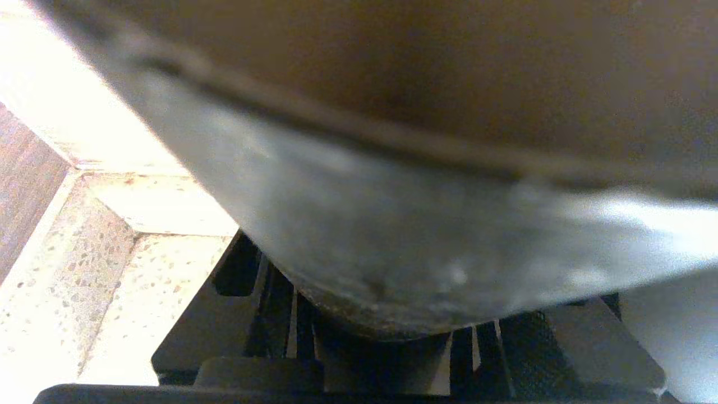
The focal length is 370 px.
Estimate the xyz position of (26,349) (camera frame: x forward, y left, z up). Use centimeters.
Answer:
(14.7, 13.5, -5.8)

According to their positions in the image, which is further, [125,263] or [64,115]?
[125,263]

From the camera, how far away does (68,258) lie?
164 millimetres

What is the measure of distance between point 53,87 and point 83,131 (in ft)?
0.075

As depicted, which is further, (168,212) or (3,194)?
(168,212)

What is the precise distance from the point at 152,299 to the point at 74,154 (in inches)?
3.18

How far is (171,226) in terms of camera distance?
0.670 feet

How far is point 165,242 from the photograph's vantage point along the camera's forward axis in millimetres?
207

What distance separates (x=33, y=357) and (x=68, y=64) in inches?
4.69

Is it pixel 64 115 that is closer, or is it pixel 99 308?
pixel 64 115

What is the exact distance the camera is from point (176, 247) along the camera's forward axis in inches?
8.11

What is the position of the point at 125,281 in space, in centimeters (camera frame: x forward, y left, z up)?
(19.6, 12.6, -4.0)

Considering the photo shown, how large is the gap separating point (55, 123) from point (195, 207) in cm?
6.8

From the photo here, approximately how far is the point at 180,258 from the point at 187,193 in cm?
4.3

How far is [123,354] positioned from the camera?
17.8 cm

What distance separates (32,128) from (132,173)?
0.137ft

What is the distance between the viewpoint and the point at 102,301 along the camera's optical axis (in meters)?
0.184

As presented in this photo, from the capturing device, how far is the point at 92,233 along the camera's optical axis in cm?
17.9

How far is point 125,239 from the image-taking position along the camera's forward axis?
20.0 centimetres

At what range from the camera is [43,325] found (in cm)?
15.3

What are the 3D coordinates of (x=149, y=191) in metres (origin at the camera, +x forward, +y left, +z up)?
(0.181, 0.105, 0.008)
